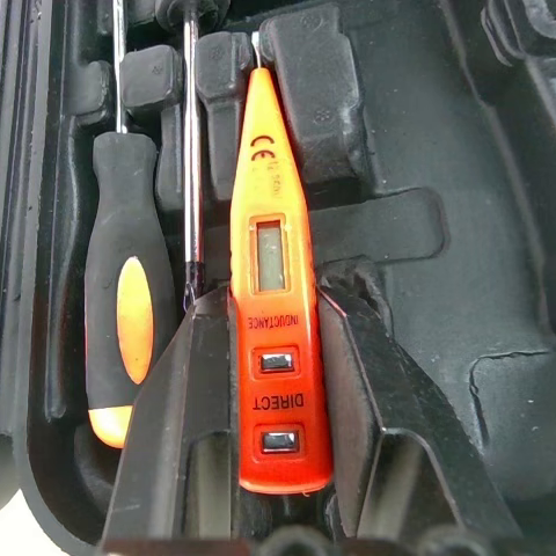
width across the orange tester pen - 0.7 inches
